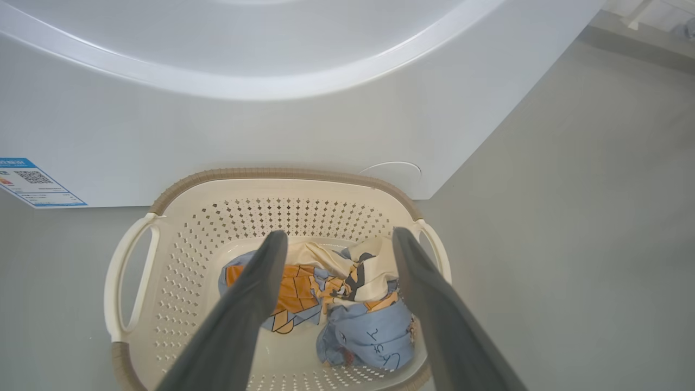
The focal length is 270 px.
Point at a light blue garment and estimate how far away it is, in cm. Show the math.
Location: (370, 334)
Endpoints: (362, 305), (365, 365)
Apparent span = sqrt((365 - 362)**2 + (365 - 305)**2) = 60 px
True span ~ 5.5 cm
Depth = focal length * true span / apparent span = 270 * 5.5 / 60 = 24.8 cm
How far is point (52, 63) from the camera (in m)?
0.16
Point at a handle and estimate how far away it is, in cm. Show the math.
Location: (117, 329)
Endpoints: (111, 339), (142, 217)
Apparent span = sqrt((142 - 111)**2 + (339 - 217)**2) = 126 px
True span ~ 9.4 cm
Depth = focal length * true span / apparent span = 270 * 9.4 / 126 = 20.1 cm
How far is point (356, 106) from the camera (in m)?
0.24
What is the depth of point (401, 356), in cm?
24.2
